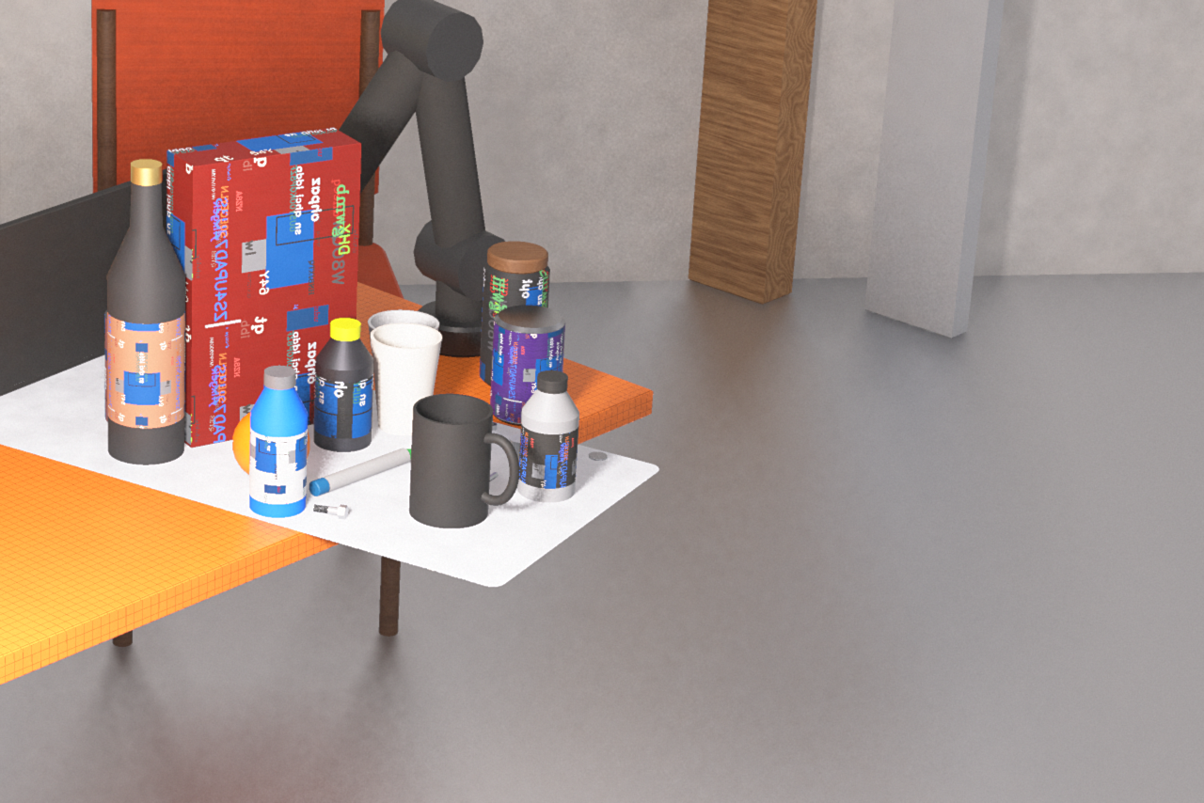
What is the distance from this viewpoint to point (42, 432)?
3.064m

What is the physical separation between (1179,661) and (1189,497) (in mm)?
610

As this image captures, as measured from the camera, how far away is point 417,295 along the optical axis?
5.653m

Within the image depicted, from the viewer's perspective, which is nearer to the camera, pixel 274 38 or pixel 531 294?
pixel 531 294

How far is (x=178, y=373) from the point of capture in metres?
2.988

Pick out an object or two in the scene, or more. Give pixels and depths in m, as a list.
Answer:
- bottle [146, 333]: 2.950 m
- marker [359, 471]: 2.989 m

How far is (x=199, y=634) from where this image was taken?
14.232 feet

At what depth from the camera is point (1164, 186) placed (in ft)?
19.496

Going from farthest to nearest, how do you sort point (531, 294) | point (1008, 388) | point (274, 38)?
1. point (1008, 388)
2. point (274, 38)
3. point (531, 294)

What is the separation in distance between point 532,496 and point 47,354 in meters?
0.568

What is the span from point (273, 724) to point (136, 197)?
4.403ft

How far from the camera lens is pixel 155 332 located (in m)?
2.952

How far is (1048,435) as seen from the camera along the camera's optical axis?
17.074ft

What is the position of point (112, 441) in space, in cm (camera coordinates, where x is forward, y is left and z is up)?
(300.9, 48.6, -4.0)

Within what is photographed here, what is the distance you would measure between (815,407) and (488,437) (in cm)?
242.2

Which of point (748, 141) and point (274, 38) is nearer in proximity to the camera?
point (274, 38)

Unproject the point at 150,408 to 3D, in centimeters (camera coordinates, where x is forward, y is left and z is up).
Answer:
(298.1, 44.4, -0.7)

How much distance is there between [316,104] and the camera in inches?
175.05
